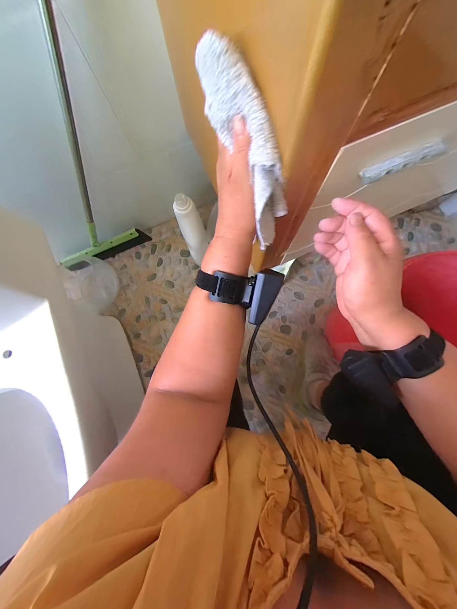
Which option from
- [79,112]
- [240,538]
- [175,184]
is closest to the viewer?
[240,538]

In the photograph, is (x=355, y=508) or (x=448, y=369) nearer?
(x=355, y=508)

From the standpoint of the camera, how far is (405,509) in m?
0.194

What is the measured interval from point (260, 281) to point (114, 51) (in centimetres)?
54.0

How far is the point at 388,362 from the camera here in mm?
254

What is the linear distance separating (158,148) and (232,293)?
0.595 m

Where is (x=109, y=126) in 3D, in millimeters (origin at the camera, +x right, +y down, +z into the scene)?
(-269, -402, 515)

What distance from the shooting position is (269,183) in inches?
8.69

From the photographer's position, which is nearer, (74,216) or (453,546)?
(453,546)

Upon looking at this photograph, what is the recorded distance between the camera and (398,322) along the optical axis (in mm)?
243

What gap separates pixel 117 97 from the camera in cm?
48.5

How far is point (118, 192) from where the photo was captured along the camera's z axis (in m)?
0.682

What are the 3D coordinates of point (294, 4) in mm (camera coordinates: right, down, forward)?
(115, -521, 396)

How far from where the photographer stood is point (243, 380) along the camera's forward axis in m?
0.795

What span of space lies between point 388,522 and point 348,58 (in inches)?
13.15

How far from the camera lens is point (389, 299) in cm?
23.8

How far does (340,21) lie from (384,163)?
0.209 meters

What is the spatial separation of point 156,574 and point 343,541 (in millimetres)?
140

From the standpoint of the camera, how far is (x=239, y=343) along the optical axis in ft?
0.981

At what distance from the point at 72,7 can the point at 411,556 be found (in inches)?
30.48

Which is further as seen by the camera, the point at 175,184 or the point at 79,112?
the point at 175,184

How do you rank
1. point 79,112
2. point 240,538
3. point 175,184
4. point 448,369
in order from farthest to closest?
point 175,184 > point 79,112 > point 448,369 > point 240,538

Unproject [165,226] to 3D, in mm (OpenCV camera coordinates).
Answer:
(-248, -310, 903)
